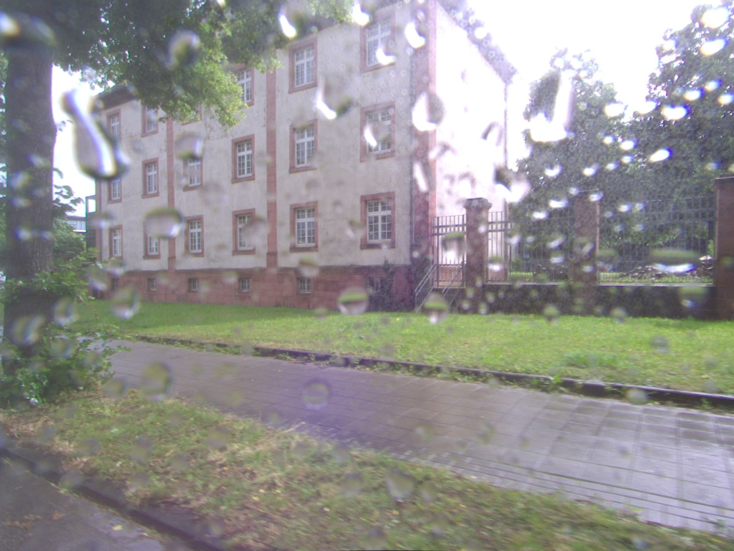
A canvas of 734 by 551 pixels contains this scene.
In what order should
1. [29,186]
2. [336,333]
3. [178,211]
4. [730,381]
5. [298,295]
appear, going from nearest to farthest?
[730,381]
[29,186]
[336,333]
[298,295]
[178,211]

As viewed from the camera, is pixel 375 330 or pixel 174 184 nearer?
pixel 375 330

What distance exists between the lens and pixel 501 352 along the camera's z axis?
22.5ft

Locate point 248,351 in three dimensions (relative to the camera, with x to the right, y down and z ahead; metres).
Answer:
(-2.15, 1.34, 8.33)

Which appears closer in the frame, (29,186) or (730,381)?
(730,381)

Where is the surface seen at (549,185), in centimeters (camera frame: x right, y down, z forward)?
(1219, -574, 2963)

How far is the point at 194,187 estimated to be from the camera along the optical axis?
23.8 m

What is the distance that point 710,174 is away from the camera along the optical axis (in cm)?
2214

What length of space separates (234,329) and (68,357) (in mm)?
4856

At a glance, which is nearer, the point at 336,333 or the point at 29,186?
the point at 29,186

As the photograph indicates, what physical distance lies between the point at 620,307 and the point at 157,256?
22991 millimetres

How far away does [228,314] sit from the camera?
14.3 meters

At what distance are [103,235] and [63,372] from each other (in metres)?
26.9

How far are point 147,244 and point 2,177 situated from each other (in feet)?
74.2

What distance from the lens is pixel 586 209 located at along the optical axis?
43.2 feet

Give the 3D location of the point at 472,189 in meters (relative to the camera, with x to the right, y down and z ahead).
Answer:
(4.65, -3.65, 19.68)

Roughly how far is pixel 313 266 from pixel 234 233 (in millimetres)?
5185

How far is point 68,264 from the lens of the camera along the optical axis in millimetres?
5690

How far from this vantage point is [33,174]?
17.8 ft

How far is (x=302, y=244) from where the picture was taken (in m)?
19.9

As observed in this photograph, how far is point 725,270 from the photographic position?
11.3 metres

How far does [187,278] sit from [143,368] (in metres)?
17.9

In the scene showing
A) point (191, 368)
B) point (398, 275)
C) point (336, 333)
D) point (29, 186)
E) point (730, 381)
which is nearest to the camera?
point (730, 381)
